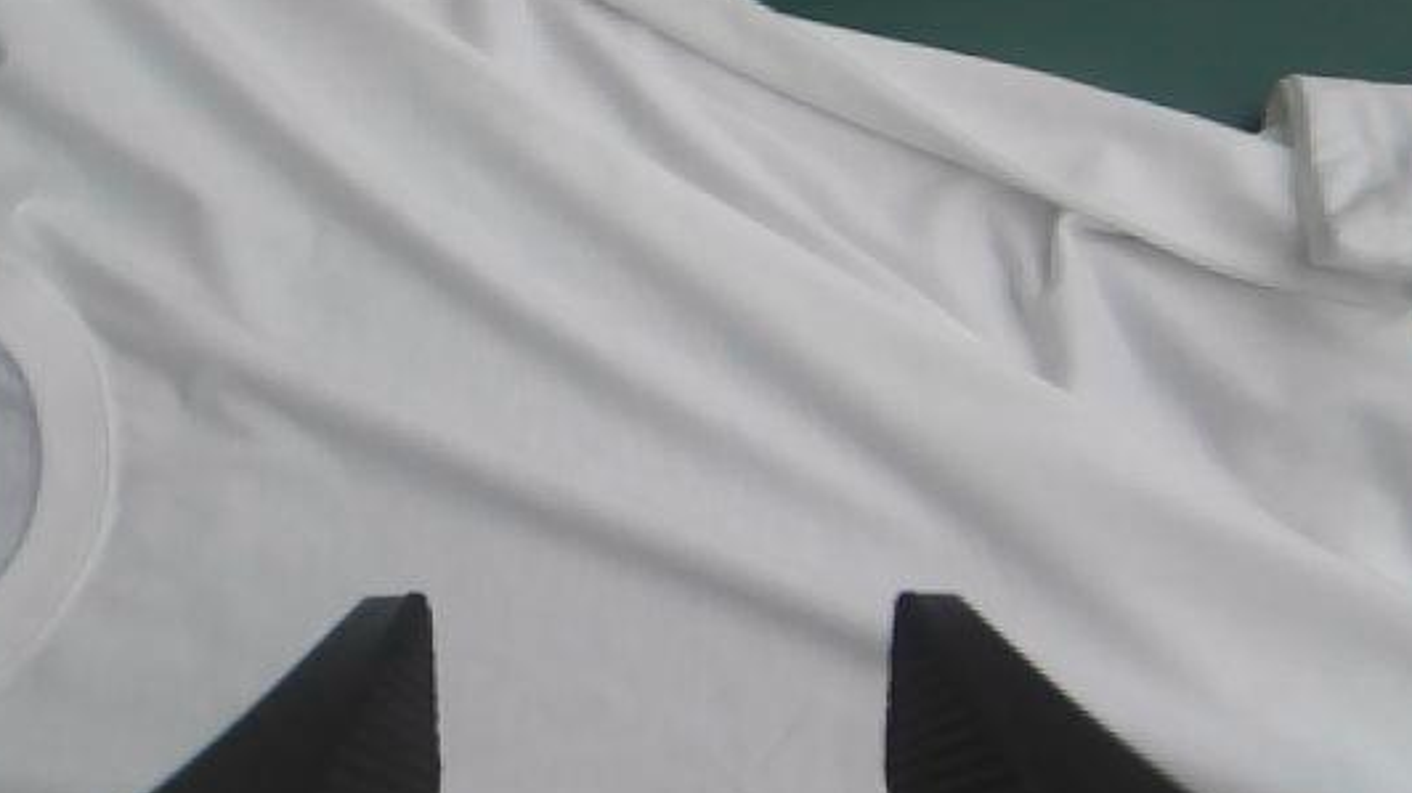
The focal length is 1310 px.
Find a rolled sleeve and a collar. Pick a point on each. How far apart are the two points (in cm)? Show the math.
Rolled sleeve: at (1360, 168), depth ≈ 42.9 cm
Collar: at (46, 539), depth ≈ 39.1 cm
Difference in the image plane ≈ 42.5 cm
Depth difference = 42.9 − 39.1 = 3.8 cm
Straight-line distance = √(difference in the image plane² + depth difference²) = √(42.5² + 3.8²) = 42.7 cm
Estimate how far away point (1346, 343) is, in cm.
42.1
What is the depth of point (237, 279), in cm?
40.6
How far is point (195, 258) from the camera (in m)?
0.414
